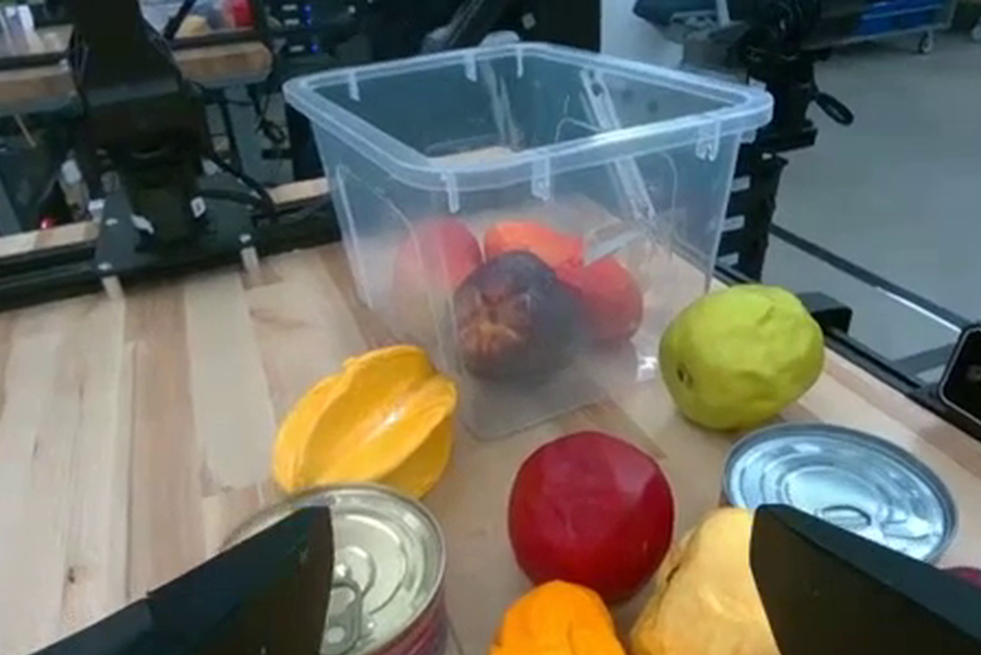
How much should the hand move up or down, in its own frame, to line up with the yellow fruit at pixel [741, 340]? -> Down 3.1 centimeters
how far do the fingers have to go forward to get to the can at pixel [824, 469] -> 17.1 centimeters
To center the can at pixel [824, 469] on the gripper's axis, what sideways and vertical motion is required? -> Right 12.8 centimeters, down 7.2 centimeters
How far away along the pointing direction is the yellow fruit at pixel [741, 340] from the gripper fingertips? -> 22.3 centimeters
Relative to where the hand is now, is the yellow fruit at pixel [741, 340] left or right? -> Right
